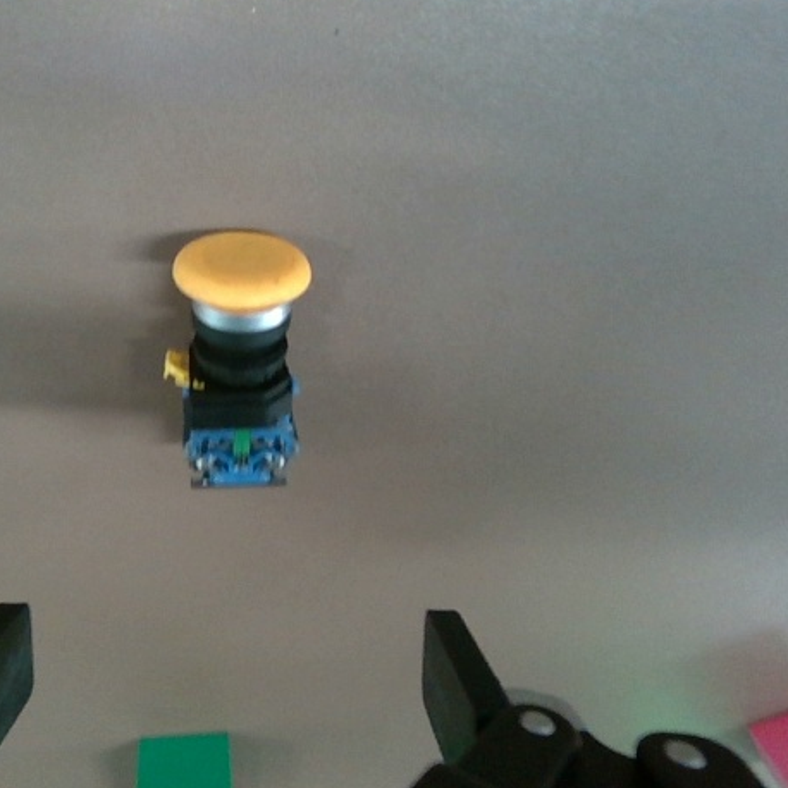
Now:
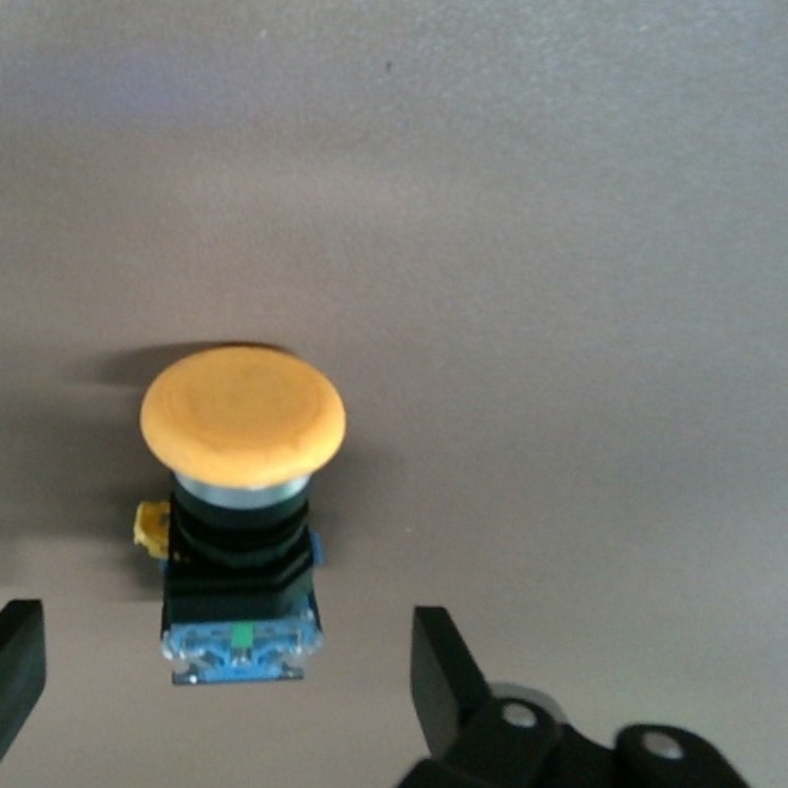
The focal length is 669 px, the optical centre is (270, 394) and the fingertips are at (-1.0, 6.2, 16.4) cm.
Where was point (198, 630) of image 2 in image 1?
[210, 438]
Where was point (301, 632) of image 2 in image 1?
[284, 442]
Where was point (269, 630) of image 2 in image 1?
[261, 440]
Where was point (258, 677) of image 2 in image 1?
[253, 481]
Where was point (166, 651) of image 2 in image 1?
[186, 457]
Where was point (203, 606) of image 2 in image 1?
[214, 417]
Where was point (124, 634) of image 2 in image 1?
[152, 474]
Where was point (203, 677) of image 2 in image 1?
[213, 480]
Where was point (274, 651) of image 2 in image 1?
[264, 459]
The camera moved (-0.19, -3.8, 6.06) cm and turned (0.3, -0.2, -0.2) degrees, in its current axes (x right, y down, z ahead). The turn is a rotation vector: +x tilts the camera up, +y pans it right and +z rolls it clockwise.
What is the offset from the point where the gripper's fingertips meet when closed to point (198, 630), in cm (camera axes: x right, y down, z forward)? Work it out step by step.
Match in image 1: (210, 438)
Lens distortion: small
With the camera's turn undone = (210, 438) rotated by (-0.3, 0.2, 0.2) degrees = (212, 441)
Shift in y = 441 - 630 = -189 px
Pixels from centre = 441 - 394 = 47 px
Depth = (focal length * move down - pixels from centre * move ahead) / shift = (669 * (-3.8) - 47 * 6.06) / (-189) = (-2542.2 - 284.82) / (-189) = -2827.02 / (-189) = 15.0 cm
Right of the camera = (x - centre x) * depth / focal length = (198 - 270) * 15.0 / 669 = -1.6 cm
Down from the camera = (y - centre y) * depth / focal length = (630 - 394) * 15.0 / 669 = 5.3 cm
From the fingertips = (right, down, depth) - fingertips = (-1.6, 5.3, 15.0) - (-1.0, 6.2, 16.4) = (-0.6, -0.9, -1.4) cm
Would closing now pinch that exact spot? maybe
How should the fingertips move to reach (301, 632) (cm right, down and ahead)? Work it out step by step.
Match in image 1: (284, 442)
Lens distortion: small
With the camera's turn undone = (284, 442) rotated by (-0.3, 0.2, 0.2) degrees = (286, 446)
Shift in y = 446 - 632 = -186 px
Pixels from centre = 446 - 394 = 52 px
Depth = (focal length * move down - pixels from centre * move ahead) / shift = (669 * (-3.8) - 52 * 6.06) / (-186) = (-2542.2 - 315.12) / (-186) = -2857.32 / (-186) = 15.4 cm
Right of the camera = (x - centre x) * depth / focal length = (301 - 270) * 15.4 / 669 = 0.7 cm
Down from the camera = (y - centre y) * depth / focal length = (632 - 394) * 15.4 / 669 = 5.5 cm
From the fingertips = (right, down, depth) - fingertips = (0.7, 5.5, 15.4) - (-1.0, 6.2, 16.4) = (1.7, -0.7, -1.0) cm
Would closing now pinch that exact spot? yes
